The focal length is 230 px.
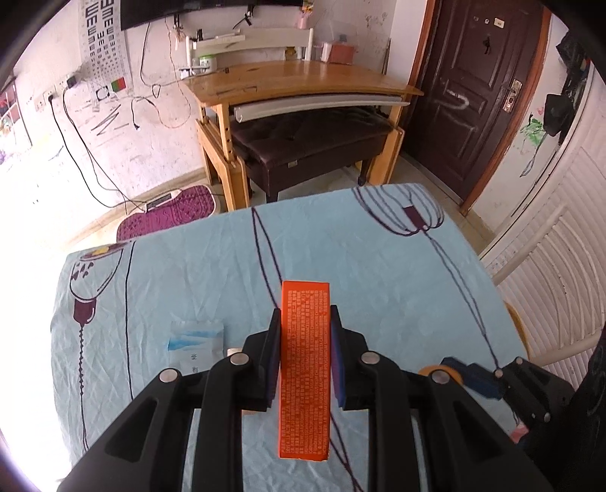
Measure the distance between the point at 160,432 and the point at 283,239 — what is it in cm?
22.0

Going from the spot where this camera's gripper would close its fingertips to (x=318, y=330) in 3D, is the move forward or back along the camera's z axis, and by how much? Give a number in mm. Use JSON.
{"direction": "back", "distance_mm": 25}

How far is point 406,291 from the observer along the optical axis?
228 millimetres

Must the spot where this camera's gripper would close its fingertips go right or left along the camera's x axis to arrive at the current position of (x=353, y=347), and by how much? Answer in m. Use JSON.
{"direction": "right", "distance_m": 0.021}

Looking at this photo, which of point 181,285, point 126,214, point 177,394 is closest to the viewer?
point 177,394

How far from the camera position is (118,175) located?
1.002 m

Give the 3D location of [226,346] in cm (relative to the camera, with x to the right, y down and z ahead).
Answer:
(-6.7, 7.7, 18.4)

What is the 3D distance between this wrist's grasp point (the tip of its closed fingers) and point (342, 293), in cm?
9.9

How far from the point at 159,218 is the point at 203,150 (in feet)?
1.520

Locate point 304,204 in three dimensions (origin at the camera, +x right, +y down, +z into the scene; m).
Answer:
(0.001, -0.065, 0.281)

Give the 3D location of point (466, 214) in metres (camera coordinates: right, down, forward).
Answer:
(1.235, -0.335, 1.444)

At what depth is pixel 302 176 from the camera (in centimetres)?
102.3

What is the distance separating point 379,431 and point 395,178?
5.935ft

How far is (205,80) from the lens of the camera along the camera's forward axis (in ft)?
2.339

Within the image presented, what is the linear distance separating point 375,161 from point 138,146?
1474 mm

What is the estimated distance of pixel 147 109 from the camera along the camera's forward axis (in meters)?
0.836

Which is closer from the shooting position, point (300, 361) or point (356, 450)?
point (300, 361)

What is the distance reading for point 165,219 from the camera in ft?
3.468

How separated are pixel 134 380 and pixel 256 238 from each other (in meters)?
0.197

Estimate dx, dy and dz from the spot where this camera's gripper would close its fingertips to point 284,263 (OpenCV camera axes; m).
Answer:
(-0.019, -0.029, 0.103)

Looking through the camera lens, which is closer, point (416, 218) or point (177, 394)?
point (177, 394)

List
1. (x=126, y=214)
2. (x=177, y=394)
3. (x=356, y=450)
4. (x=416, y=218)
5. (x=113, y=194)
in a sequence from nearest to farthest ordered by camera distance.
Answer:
(x=177, y=394) < (x=356, y=450) < (x=416, y=218) < (x=113, y=194) < (x=126, y=214)

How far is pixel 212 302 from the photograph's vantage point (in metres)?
0.204

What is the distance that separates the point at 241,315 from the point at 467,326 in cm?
24.3

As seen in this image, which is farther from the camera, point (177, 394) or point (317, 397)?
point (317, 397)

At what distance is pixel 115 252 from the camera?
0.218 metres

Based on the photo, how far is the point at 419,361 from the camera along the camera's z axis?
18.7 cm
